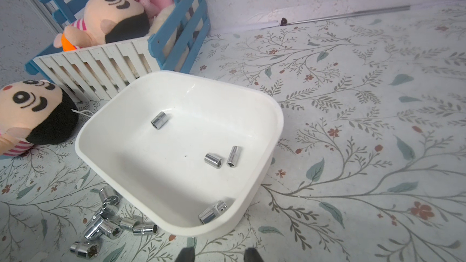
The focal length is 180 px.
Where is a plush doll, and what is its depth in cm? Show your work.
Pixel: (31, 117)
Edge pixels: (5, 86), (25, 151)
Apparent size = √((25 − 5)² + (151 − 86)²) = 68 px
Actual size ≈ 11.6 cm
Distance = focal length × actual size / apparent size = 180 × 11.6 / 68 = 30.7 cm
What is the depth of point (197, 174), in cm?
24.3
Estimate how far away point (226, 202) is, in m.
0.213
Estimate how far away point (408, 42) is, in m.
0.294
